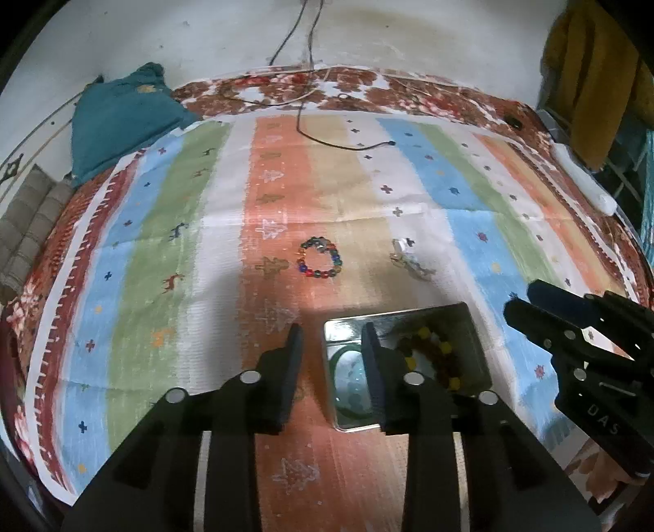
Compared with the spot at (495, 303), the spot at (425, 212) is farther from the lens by 87 mm.
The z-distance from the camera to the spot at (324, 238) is 334 mm.
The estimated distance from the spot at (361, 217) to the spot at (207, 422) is 333 mm.
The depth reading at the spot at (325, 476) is 170 mm.
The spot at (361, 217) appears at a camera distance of 361 mm.
